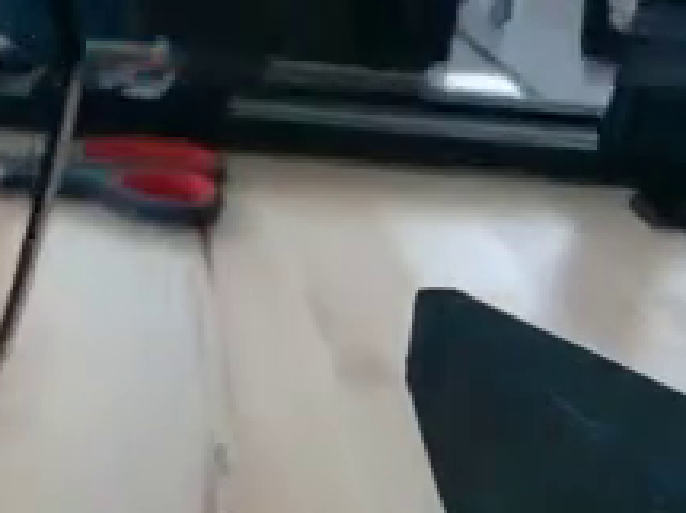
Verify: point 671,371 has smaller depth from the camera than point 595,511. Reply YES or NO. NO
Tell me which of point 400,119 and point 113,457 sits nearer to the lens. point 113,457
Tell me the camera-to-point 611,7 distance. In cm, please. 16.9
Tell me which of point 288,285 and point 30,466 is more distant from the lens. point 288,285
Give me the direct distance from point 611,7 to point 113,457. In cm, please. 17.1
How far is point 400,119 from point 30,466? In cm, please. 29.8
